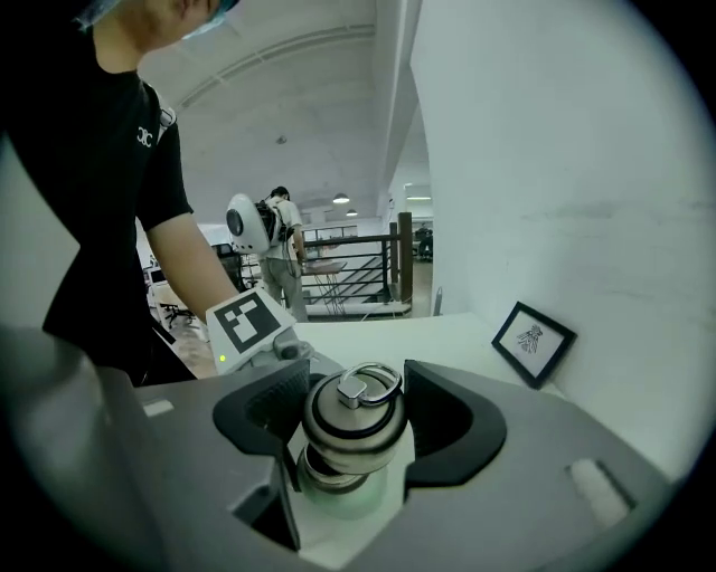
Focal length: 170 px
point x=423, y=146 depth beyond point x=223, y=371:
2.82 m
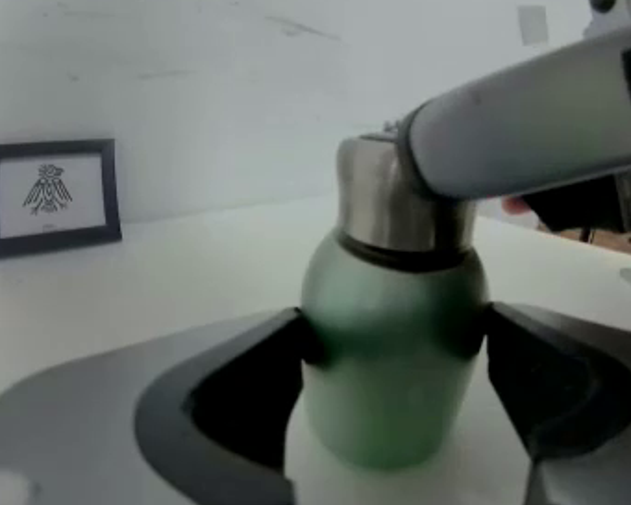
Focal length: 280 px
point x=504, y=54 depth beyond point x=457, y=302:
0.73 m
